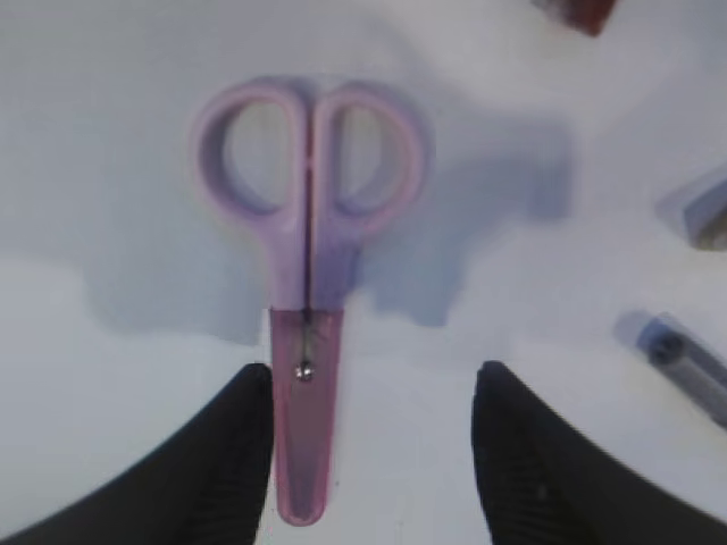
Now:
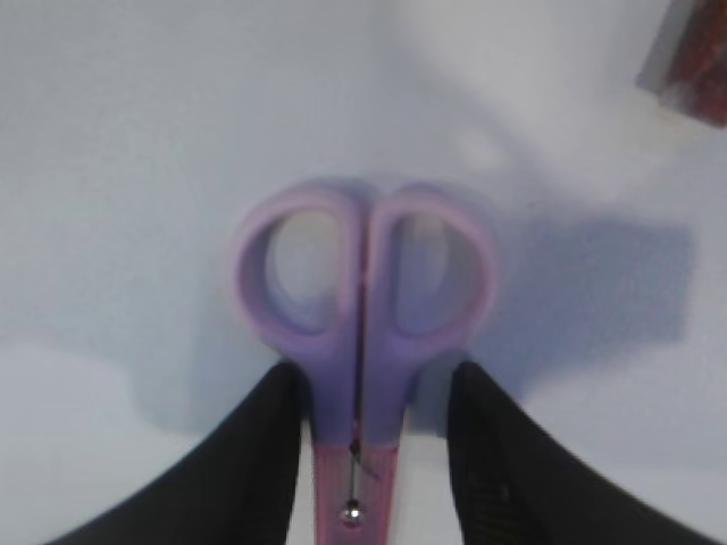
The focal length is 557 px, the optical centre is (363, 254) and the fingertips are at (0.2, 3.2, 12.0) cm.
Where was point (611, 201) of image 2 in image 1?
[507, 101]
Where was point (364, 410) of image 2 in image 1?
[313, 280]
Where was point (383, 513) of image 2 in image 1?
[332, 369]
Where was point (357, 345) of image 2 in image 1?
[306, 222]
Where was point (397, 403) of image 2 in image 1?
[340, 272]
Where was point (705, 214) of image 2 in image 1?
[581, 109]
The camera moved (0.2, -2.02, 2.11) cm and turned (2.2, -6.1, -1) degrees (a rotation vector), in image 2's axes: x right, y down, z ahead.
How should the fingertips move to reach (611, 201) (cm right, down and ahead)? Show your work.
In image 1: (507, 101)
Lens distortion: small
With the camera's turn undone = (507, 101) rotated by (-2.2, 6.1, 1) degrees = (573, 122)
Parallax in y = 122 - 201 = -79 px
Pixels from centre = 122 - 254 = -132 px
Depth = (focal length * move down - pixels from centre * move ahead) / parallax = (557 * (-2.02) - (-132) * 2.11) / (-79) = (-1125.14 - (-278.52)) / (-79) = -846.62 / (-79) = 10.7 cm
Right of the camera = (x - centre x) * depth / focal length = (611 - 363) * 10.7 / 557 = 4.8 cm
Down from the camera = (y - centre y) * depth / focal length = (201 - 254) * 10.7 / 557 = -1.0 cm
From the fingertips = (right, down, depth) - fingertips = (4.8, -1.0, 10.7) - (0.2, 3.2, 12.0) = (4.6, -4.2, -1.3) cm
Would closing now pinch that exact spot? no
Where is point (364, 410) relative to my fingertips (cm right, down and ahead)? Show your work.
In image 1: (313, 280)
Lens distortion: small
With the camera's turn undone = (313, 280) rotated by (-2.2, 6.1, 1) degrees = (372, 301)
Parallax in y = 301 - 410 = -109 px
Pixels from centre = 301 - 254 = 47 px
Depth = (focal length * move down - pixels from centre * move ahead) / parallax = (557 * (-2.02) - 47 * 2.11) / (-109) = (-1125.14 - 99.17) / (-109) = -1224.31 / (-109) = 11.2 cm
Right of the camera = (x - centre x) * depth / focal length = (364 - 363) * 11.2 / 557 = 0.0 cm
Down from the camera = (y - centre y) * depth / focal length = (410 - 254) * 11.2 / 557 = 3.1 cm
From the fingertips = (right, down, depth) - fingertips = (0.0, 3.1, 11.2) - (0.2, 3.2, 12.0) = (-0.2, -0.1, -0.8) cm
Would closing now pinch that exact spot? yes
